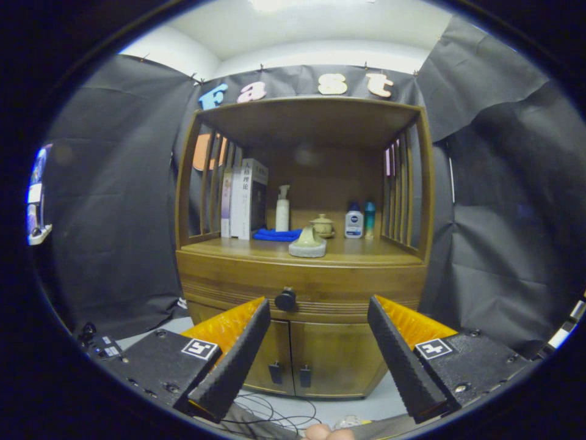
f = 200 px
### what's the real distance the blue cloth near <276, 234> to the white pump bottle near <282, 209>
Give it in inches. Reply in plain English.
The real-world distance between the blue cloth near <276, 234> and the white pump bottle near <282, 209> is approximately 5 in.

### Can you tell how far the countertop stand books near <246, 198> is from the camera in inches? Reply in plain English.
In camera coordinates, the countertop stand books near <246, 198> has a depth of 25 in.

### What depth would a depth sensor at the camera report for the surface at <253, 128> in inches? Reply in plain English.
The surface at <253, 128> sits 22 in from the camera.

